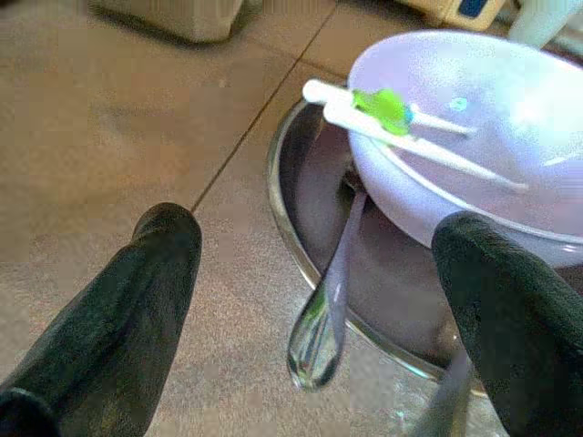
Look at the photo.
**Question:** Point <68, 234> is how far from the camera?
A. 333mm
B. 167mm
**Answer:** B. 167mm

**Question:** What is the depth value of point <182, 149>?
A. 207mm
B. 335mm
C. 875mm
D. 541mm
**Answer:** A. 207mm

**Question:** Camera distance of point <26, 46>?
A. 228mm
B. 402mm
C. 73mm
D. 129mm
**Answer:** A. 228mm

